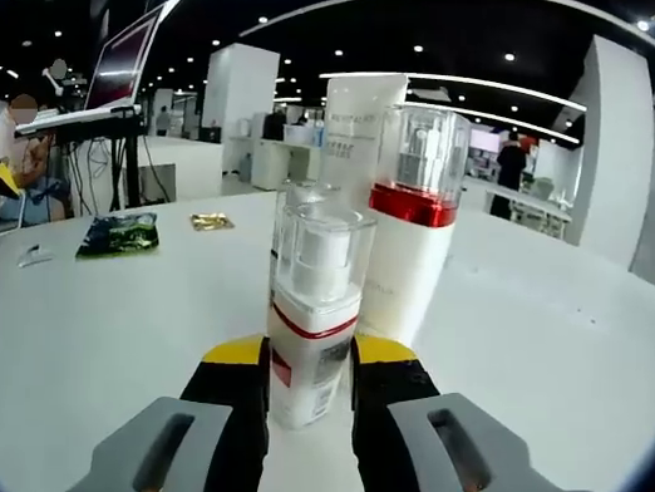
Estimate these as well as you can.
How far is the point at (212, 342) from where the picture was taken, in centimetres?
18.3 cm
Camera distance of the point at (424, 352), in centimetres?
20.3 cm
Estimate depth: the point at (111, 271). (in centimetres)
21.9 cm
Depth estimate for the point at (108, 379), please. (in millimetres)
117 mm
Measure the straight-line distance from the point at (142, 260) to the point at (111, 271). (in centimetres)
4.3 cm
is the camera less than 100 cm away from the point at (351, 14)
no
